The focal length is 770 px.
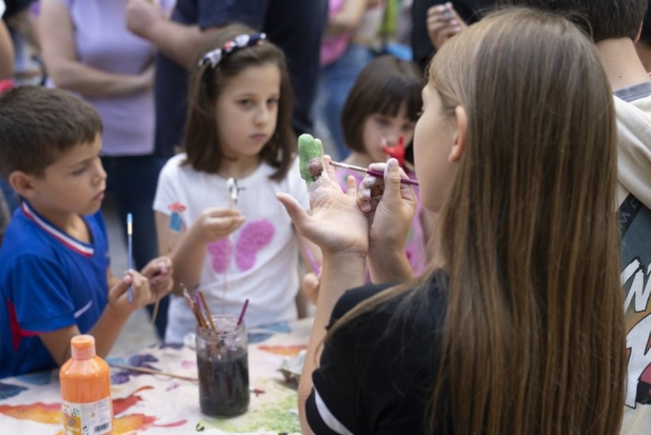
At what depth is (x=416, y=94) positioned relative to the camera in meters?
2.82

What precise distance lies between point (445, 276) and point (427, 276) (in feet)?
0.09

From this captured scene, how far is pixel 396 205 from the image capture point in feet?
4.25

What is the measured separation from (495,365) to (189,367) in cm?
104

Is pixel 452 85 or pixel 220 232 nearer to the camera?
pixel 452 85

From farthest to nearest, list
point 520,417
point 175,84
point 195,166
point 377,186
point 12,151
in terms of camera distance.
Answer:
1. point 175,84
2. point 195,166
3. point 12,151
4. point 377,186
5. point 520,417

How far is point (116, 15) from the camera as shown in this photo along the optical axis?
3168 millimetres

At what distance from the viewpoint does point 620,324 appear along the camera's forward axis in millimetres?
1195

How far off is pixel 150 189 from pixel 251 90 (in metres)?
0.87

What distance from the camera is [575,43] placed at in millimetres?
1066

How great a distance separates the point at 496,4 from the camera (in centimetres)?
159

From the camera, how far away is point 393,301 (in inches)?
42.3

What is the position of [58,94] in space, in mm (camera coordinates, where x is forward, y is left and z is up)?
(2041, 705, 324)

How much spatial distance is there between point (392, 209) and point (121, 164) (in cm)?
209

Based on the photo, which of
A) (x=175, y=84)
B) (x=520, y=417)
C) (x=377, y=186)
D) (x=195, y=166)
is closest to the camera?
(x=520, y=417)

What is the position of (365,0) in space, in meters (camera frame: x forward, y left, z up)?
(4.77, -0.25, 1.34)

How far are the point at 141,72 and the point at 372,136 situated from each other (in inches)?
43.6

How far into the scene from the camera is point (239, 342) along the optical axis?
169cm

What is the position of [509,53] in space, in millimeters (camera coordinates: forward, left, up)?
(1055, -251, 224)

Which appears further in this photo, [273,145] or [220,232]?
[273,145]

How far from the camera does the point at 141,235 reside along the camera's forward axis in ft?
10.1

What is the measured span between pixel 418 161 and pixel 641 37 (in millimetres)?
978

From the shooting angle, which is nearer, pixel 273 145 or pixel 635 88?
pixel 635 88
